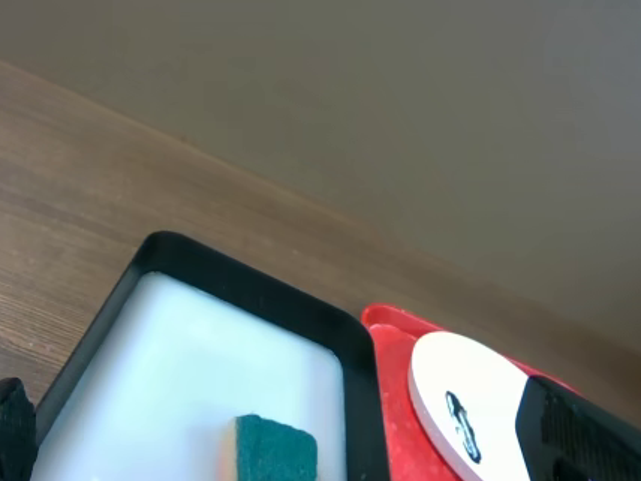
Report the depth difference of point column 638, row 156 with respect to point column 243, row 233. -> Looks like 15.1 cm.
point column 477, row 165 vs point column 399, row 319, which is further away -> Point column 477, row 165 is the more distant one.
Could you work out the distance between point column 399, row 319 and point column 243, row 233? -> approx 17.6 cm
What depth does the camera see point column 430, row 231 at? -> 66.5 cm or so.
